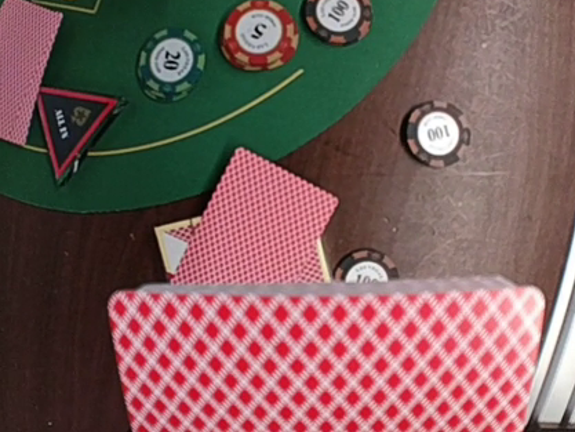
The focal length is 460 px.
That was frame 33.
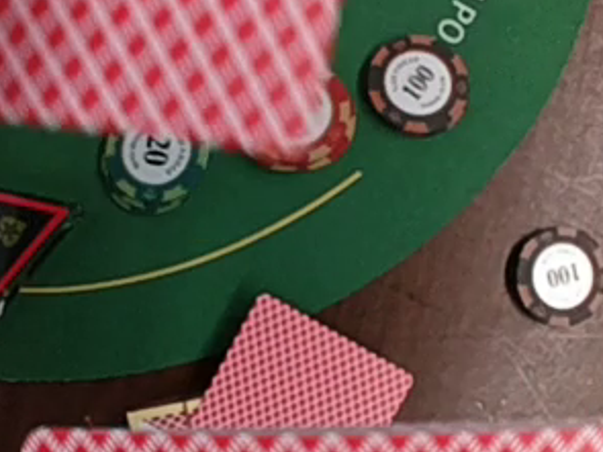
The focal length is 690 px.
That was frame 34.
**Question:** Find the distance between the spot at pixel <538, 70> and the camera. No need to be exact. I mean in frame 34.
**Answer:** That's 27 cm.

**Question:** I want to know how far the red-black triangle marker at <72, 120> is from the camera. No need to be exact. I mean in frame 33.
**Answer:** Roughly 26 cm.

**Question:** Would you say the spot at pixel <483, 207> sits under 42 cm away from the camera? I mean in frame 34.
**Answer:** Yes.

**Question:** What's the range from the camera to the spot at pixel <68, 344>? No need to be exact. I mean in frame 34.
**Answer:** Estimated at 26 cm.

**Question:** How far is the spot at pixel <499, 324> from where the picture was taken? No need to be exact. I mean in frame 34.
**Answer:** 26 cm.

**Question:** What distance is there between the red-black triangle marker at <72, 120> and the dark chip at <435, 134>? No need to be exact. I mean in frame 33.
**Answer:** It's about 22 cm.

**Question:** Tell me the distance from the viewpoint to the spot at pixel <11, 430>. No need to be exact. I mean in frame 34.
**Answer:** Maybe 26 cm.

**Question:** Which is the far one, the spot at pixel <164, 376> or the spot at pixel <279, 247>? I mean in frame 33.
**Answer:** The spot at pixel <279, 247>, I'd say.

